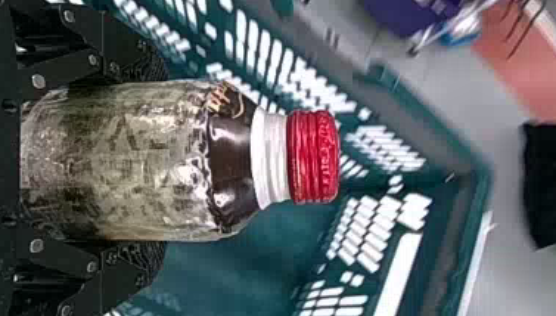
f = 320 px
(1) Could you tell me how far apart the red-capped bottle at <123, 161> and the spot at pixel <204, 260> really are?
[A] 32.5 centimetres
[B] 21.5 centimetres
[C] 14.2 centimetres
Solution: A
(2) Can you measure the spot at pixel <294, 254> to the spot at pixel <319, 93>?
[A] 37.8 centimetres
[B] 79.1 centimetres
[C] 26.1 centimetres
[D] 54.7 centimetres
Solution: C
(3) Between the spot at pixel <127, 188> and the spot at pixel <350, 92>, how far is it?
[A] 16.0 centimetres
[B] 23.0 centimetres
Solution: B
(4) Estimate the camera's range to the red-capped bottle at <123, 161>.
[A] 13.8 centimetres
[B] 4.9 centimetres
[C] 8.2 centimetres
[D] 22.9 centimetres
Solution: A
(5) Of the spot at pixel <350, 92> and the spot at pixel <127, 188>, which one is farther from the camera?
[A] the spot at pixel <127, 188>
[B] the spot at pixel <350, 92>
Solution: B
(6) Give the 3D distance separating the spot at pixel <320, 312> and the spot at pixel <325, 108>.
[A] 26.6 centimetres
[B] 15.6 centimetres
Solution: A
